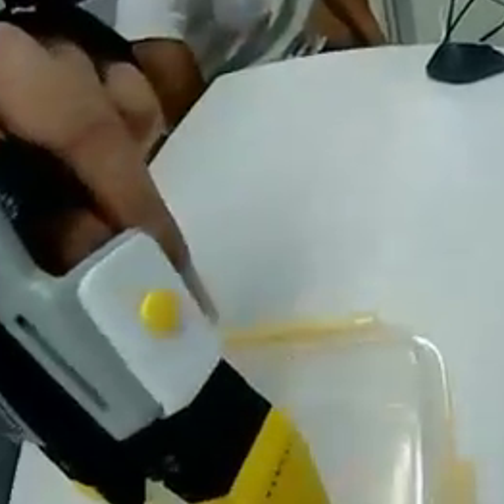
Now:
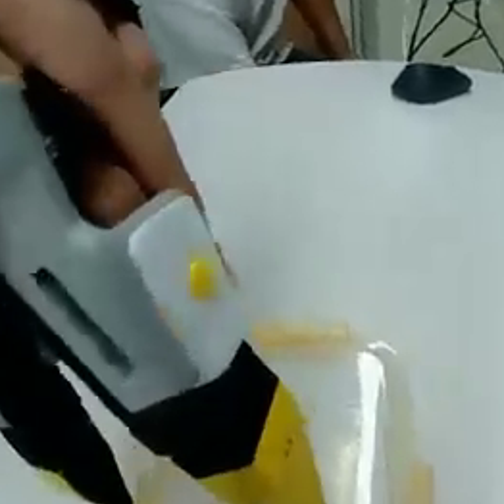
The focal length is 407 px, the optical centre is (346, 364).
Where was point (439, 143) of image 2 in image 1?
[475, 123]
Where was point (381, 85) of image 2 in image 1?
[414, 68]
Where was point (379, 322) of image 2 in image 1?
[417, 311]
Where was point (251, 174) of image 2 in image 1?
[281, 165]
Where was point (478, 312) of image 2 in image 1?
out of view
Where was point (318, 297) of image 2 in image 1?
[352, 286]
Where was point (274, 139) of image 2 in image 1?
[304, 129]
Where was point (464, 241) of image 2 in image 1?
out of view
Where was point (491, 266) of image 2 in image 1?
out of view
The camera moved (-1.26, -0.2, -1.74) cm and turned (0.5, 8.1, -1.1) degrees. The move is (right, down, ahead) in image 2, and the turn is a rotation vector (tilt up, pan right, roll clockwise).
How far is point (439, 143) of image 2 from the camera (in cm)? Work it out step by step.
In image 1: (475, 123)
Lens distortion: too large to triangulate
Depth ≈ 34.5 cm
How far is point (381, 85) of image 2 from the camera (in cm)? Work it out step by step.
In image 1: (414, 68)
Lens distortion: too large to triangulate
Depth ≈ 40.6 cm
